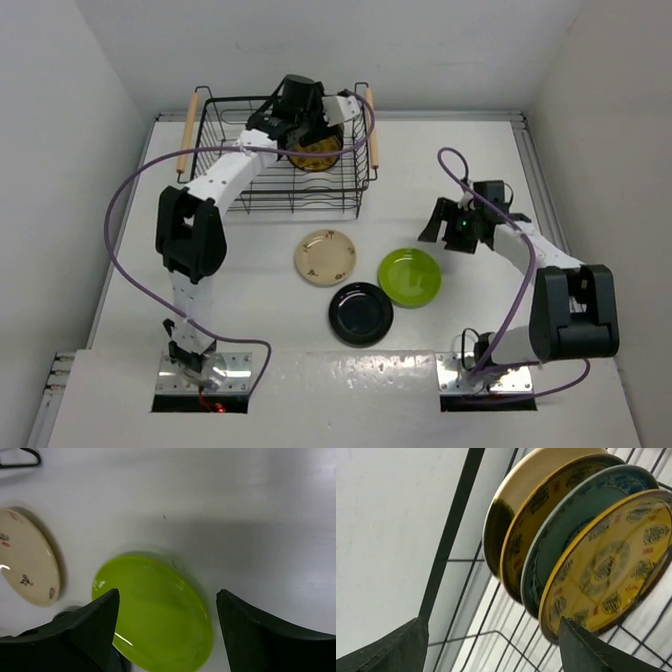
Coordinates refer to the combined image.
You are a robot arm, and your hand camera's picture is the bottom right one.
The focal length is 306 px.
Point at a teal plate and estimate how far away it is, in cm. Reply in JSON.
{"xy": [565, 528], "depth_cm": 22.3}
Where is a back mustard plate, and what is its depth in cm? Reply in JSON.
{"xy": [537, 504], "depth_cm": 22.3}
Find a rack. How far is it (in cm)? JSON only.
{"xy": [459, 505], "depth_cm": 26.0}
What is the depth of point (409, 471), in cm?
36.5
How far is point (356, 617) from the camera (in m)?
0.46
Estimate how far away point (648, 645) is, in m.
0.31
